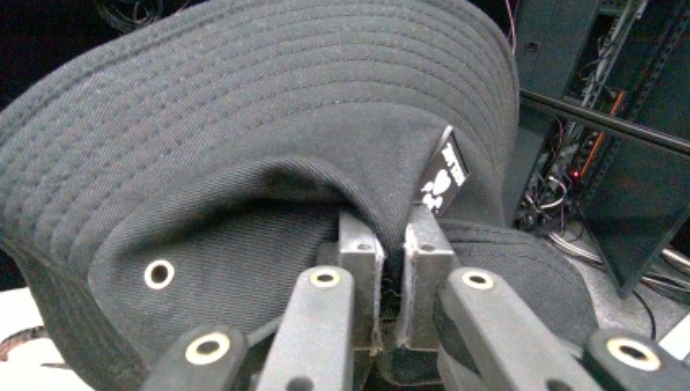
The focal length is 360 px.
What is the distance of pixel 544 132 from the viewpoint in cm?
123.3

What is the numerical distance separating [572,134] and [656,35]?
44.1 cm

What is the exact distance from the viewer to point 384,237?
0.09 m

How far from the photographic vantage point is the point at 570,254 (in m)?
1.62

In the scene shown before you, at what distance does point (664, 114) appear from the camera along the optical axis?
1.28m

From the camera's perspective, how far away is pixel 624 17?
135.4 cm

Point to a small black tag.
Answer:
(445, 175)

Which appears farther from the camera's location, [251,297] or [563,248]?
[563,248]

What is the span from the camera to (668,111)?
4.130 feet

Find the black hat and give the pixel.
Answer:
(244,147)

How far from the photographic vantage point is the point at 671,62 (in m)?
1.29

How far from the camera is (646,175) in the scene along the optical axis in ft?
4.16

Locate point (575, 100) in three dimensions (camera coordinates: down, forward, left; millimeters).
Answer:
(-431, 1594, -1048)

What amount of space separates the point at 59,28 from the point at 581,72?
186.2 centimetres

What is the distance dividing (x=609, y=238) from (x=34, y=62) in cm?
200.4

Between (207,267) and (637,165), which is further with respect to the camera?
(637,165)

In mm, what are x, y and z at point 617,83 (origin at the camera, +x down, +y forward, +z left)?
(-468, 1475, -1149)

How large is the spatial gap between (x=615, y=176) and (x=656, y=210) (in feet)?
1.03

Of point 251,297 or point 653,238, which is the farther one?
point 653,238
